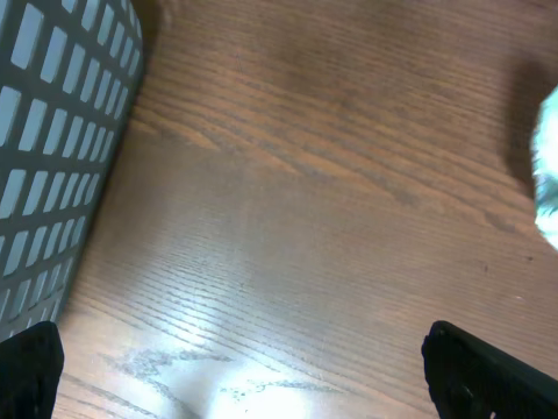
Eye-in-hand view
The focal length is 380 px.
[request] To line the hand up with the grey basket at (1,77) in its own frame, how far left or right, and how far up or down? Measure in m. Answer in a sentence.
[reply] Go 0.100 meters left and 0.053 meters up.
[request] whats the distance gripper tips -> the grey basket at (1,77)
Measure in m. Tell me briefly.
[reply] 0.148 meters away.
